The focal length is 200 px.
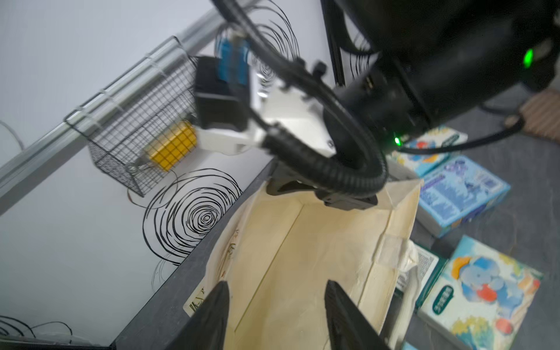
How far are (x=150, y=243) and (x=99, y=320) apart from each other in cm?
22.6

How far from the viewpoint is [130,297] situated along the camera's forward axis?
57.3 centimetres

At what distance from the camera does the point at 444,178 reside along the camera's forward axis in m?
0.390

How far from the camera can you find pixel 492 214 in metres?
0.376

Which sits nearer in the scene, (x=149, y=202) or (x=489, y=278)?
(x=489, y=278)

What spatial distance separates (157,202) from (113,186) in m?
0.108

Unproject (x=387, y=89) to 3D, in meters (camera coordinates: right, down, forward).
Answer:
(0.066, -0.050, 0.117)

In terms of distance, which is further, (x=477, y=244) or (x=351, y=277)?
(x=477, y=244)

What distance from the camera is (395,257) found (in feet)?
0.810

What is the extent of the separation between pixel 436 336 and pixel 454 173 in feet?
0.898

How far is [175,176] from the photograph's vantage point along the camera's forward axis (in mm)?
562

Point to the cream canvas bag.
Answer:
(302, 248)

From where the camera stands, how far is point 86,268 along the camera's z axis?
49.0 cm

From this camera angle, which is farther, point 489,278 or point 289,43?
point 289,43

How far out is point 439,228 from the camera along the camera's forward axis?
35.8 cm

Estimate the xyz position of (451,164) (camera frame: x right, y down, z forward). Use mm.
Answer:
(356, -25, 401)

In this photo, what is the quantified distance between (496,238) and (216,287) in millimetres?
504

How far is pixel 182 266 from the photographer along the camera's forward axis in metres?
0.605
